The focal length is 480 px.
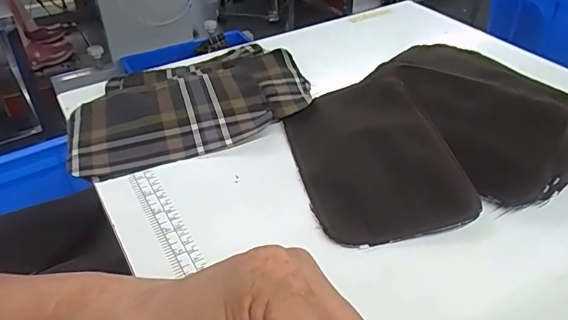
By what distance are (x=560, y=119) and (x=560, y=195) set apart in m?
0.09

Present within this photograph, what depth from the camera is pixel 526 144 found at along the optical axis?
0.42 m

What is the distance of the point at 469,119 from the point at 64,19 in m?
2.37

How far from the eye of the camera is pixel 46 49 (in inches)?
77.74

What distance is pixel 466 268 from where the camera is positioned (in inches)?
13.49

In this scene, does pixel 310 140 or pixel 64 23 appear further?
pixel 64 23

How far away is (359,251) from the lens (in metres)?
0.36

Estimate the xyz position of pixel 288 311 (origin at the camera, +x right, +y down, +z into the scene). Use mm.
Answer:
(1, 51, 160)

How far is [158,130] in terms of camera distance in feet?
1.51

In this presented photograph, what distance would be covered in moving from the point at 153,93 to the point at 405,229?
0.983ft

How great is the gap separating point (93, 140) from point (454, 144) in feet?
1.10

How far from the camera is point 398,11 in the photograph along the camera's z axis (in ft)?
2.27

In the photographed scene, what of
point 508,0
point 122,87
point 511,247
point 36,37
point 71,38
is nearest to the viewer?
point 511,247

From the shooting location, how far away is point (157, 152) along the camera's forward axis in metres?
0.45

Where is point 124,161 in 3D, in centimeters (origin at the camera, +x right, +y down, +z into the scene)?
(-14.6, 0.1, 43.7)

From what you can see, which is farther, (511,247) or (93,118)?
(93,118)

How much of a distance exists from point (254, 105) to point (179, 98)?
7.9 centimetres

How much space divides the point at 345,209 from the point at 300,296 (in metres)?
0.22

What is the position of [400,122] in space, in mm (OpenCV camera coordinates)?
(108, -35, 442)

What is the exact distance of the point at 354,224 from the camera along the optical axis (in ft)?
1.21

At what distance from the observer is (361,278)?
1.114 ft

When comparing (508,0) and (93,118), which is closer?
(93,118)

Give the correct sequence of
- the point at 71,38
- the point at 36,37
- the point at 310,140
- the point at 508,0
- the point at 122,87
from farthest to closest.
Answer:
the point at 71,38 → the point at 36,37 → the point at 508,0 → the point at 122,87 → the point at 310,140
